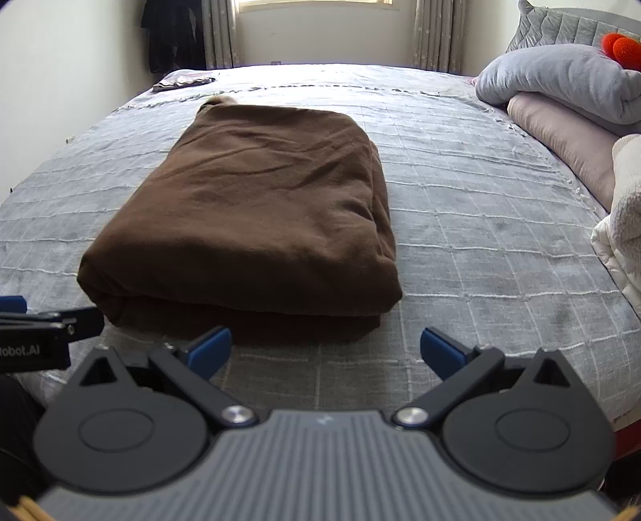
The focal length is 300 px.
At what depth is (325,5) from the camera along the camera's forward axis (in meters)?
1.81

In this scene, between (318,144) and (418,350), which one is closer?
(418,350)

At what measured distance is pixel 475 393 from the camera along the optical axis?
0.07 metres

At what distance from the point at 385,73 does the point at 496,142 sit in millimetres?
845

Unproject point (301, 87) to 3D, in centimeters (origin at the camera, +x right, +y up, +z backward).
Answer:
(-7.7, 58.4, -88.9)

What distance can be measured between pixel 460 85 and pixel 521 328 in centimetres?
135.1

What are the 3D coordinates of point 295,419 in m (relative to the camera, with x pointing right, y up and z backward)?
(-0.006, -0.033, -0.056)

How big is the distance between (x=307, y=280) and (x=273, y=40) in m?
2.67

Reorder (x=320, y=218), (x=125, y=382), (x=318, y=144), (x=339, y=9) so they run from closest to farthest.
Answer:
(x=125, y=382)
(x=320, y=218)
(x=318, y=144)
(x=339, y=9)

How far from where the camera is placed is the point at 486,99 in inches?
36.11

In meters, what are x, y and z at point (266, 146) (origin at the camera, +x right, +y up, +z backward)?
(-0.064, 0.127, -0.312)

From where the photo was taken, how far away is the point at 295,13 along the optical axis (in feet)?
6.08

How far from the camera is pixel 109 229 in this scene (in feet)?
0.66

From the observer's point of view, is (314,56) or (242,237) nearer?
(242,237)

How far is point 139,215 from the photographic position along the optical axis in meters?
0.21

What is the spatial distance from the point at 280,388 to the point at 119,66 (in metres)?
2.44

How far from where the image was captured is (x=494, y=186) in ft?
1.42

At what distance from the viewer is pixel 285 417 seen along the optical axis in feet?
0.18

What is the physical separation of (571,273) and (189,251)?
425 mm

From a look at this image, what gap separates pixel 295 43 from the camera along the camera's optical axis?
204.6 centimetres

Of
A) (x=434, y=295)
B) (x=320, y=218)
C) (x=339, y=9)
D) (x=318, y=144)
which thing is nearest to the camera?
(x=320, y=218)

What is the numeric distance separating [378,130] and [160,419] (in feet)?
2.11
